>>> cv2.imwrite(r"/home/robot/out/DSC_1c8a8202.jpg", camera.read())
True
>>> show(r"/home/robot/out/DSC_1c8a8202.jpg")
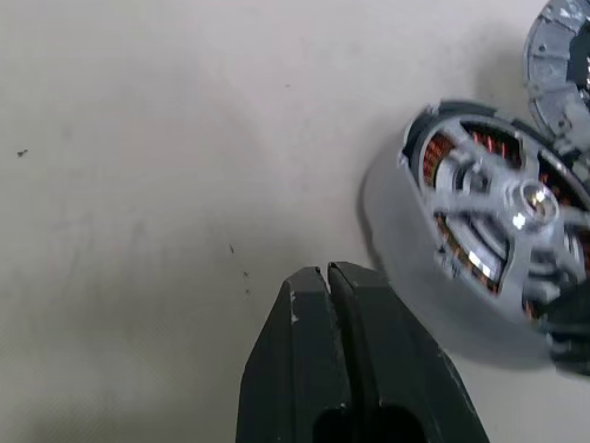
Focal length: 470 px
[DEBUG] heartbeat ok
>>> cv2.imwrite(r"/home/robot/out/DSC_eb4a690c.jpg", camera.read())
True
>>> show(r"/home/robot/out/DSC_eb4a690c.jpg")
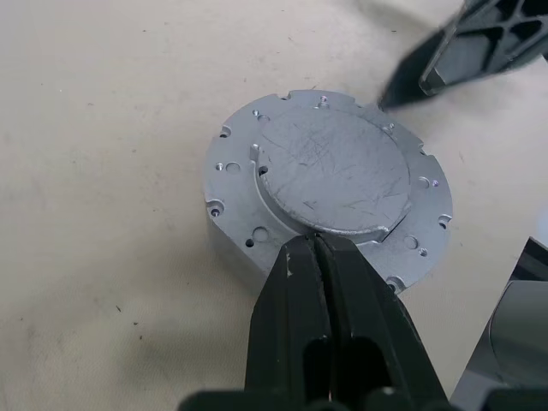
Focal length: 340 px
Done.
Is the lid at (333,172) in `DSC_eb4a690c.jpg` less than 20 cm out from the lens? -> yes
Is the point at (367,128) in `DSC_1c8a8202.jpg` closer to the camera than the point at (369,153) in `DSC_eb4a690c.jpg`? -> no
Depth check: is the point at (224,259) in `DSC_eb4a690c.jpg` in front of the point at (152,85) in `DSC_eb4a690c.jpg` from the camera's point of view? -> yes
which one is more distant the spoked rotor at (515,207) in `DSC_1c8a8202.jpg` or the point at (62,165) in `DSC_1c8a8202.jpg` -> spoked rotor at (515,207) in `DSC_1c8a8202.jpg`
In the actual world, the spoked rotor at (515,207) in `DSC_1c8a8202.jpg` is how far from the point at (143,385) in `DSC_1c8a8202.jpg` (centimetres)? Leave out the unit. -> 11.7
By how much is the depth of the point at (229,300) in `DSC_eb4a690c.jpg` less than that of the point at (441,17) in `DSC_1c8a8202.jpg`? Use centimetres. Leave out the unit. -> 9.8
